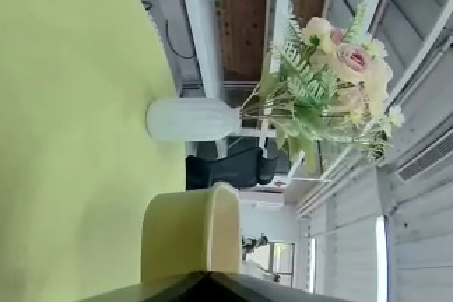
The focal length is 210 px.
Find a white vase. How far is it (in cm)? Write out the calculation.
Pixel: (171, 119)
Opposite edges: (147, 119), (239, 119)
Size in pixels = 239 - 147 = 92 px
True size ≈ 12.7 cm
Distance = focal length * true size / size in pixels = 210 * 12.7 / 92 = 29.0 cm
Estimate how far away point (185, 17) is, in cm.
151.7
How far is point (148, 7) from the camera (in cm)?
77.0
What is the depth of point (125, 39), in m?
0.218
